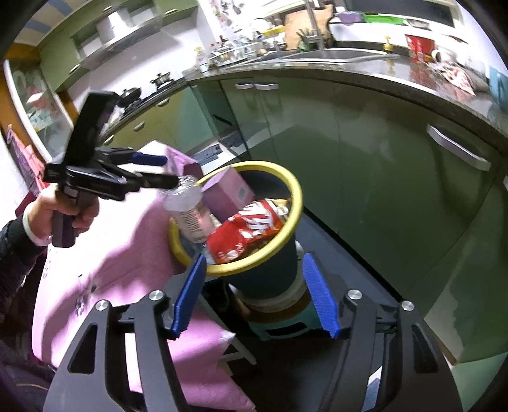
If crop_x is updated from the red snack wrapper's center x to the bottle at (184, 202)'s center x, does the crop move toward the right or left?
Answer: left
In the camera image, is it false that the bottle at (184, 202) isn't on the red snack wrapper's right?
Answer: no
